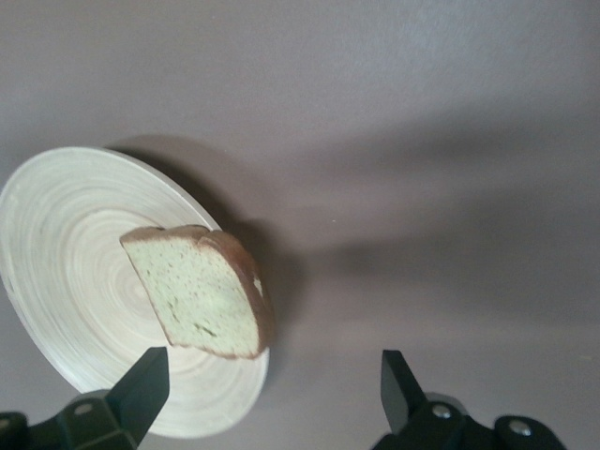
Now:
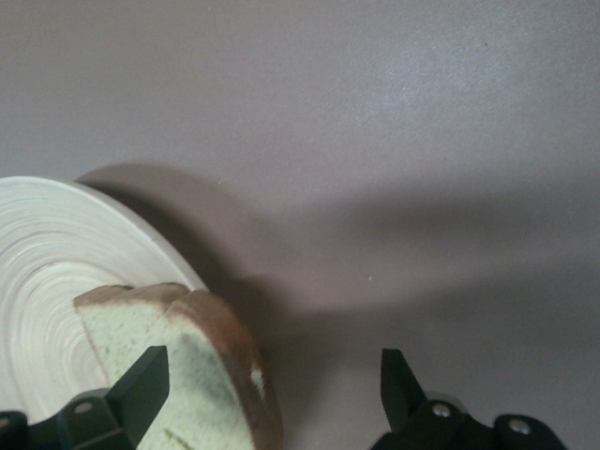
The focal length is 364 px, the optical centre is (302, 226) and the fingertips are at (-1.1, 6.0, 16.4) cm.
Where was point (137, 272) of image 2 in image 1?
[166, 217]
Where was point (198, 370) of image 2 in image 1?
[219, 280]
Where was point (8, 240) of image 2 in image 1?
[62, 193]
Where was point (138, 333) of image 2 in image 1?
[174, 259]
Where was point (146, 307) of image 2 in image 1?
[181, 242]
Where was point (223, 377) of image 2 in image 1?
[236, 283]
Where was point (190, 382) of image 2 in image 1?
[214, 289]
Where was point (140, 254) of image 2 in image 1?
[169, 204]
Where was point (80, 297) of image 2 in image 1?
[125, 236]
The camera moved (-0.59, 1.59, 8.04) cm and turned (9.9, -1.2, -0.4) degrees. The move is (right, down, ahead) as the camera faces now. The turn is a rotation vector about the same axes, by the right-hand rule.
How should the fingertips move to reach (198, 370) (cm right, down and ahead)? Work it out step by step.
In image 1: (219, 280)
Lens distortion: small
Corrected for the turn = (219, 280) rotated by (-9.9, 1.2, 0.4) degrees = (223, 346)
Disparity in x = 223 - 198 = 25 px
Pixels from centre = 223 - 302 = -79 px
Depth = (focal length × move right - pixels from centre × move ahead) / disparity = (364 × (-0.59) - (-79) × 8.04) / 25 = (-214.76 - (-635.16)) / 25 = 420.4 / 25 = 16.8 cm
Right of the camera = (x - centre x) × depth / focal length = (198 - 302) × 16.8 / 364 = -4.8 cm
Down from the camera = (y - centre y) × depth / focal length = (370 - 226) × 16.8 / 364 = 6.6 cm
From the fingertips = (right, down, depth) - fingertips = (-4.8, 6.6, 16.8) - (-1.1, 6.0, 16.4) = (-3.7, 0.6, 0.4) cm
Would closing now pinch that exact spot? maybe
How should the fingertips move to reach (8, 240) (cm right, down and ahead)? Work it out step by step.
In image 1: (62, 193)
Lens distortion: small
Corrected for the turn = (62, 193) rotated by (-9.9, 1.2, 0.4) degrees = (73, 254)
Disparity in x = 73 - 8 = 65 px
Pixels from centre = 73 - 302 = -229 px
Depth = (focal length × move right - pixels from centre × move ahead) / disparity = (364 × (-0.59) - (-229) × 8.04) / 65 = (-214.76 - (-1841.16)) / 65 = 1626.4 / 65 = 25.0 cm
Right of the camera ≈ -20.4 cm
Down from the camera ≈ 1.0 cm
From the fingertips = (right, down, depth) - fingertips = (-20.4, 1.0, 25.0) - (-1.1, 6.0, 16.4) = (-19.3, -5.0, 8.6) cm
Would closing now pinch that exact spot? no
